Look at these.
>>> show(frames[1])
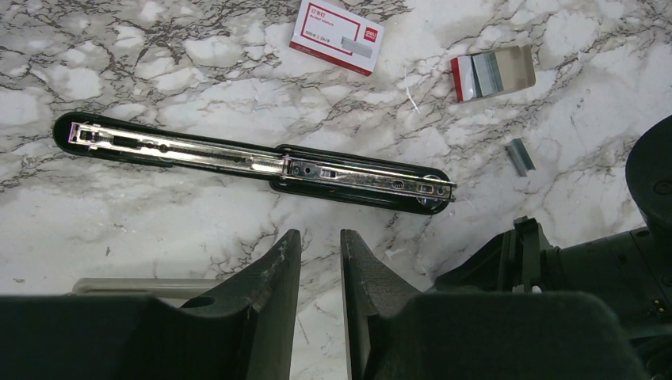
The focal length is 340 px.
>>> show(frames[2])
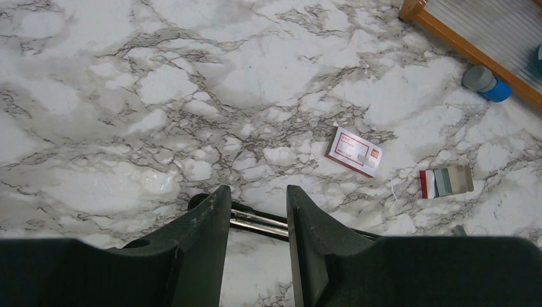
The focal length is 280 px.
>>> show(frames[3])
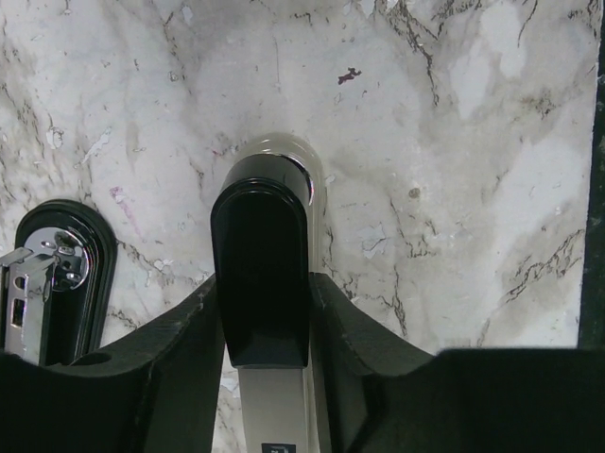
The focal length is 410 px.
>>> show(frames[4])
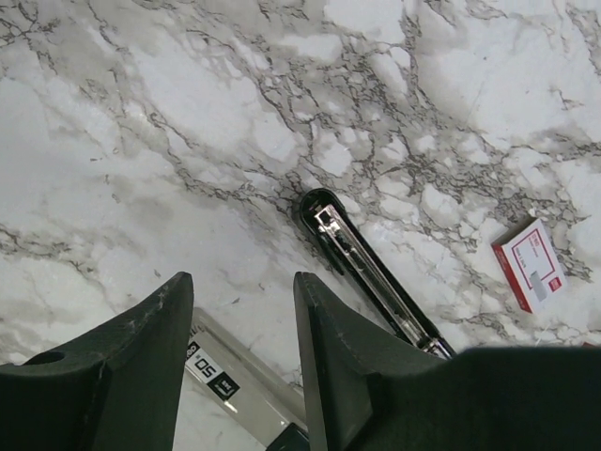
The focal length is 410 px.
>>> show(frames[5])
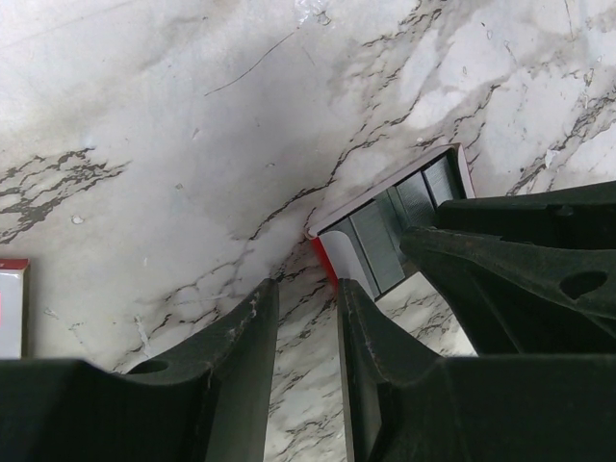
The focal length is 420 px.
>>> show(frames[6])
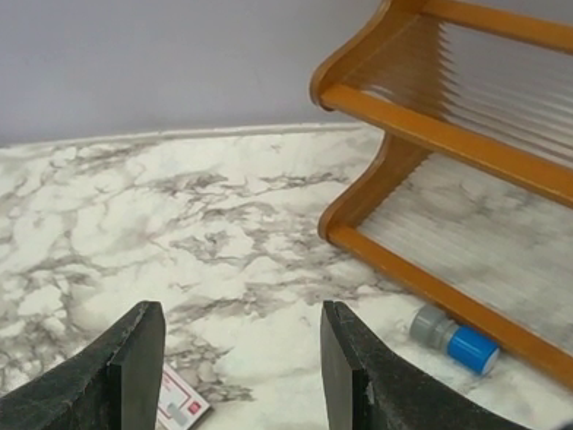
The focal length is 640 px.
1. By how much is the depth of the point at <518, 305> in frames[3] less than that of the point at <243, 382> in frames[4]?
2.4in
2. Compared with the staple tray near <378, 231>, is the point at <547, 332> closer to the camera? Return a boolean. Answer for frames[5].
true
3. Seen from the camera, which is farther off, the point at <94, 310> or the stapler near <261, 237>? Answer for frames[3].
the point at <94, 310>
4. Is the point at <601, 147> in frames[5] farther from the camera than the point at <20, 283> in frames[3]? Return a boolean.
true
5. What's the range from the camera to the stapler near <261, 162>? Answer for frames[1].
approx. 9.5in
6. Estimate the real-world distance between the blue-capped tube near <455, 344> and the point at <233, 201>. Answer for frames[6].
approx. 12.0in
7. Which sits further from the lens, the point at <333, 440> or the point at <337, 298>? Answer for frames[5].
the point at <333, 440>
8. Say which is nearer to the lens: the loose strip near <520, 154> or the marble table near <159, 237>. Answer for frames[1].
the marble table
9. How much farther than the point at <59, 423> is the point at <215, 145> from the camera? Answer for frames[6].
approx. 27.4in
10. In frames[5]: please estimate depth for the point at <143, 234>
approx. 5.2in
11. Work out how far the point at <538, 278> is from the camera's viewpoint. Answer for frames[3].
approx. 7.0in
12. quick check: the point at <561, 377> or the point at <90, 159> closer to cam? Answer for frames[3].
the point at <561, 377>
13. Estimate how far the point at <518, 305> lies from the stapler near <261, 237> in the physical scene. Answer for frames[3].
approx. 5.1in
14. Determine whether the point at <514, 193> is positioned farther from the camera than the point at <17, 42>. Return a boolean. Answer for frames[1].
true
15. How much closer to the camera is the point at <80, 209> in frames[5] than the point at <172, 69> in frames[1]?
4.8in
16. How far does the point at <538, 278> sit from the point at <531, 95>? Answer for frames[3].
approx. 3.0in
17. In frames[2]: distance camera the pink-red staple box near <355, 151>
approx. 13.3in
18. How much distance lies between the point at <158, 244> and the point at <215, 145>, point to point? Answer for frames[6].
approx. 6.0in
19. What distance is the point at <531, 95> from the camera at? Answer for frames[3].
approx. 6.3in
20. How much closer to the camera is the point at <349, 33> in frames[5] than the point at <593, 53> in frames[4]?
7.2in
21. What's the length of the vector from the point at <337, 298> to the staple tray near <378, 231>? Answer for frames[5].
approx. 1.2in
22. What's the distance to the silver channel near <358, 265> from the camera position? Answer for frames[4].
approx. 10.5in
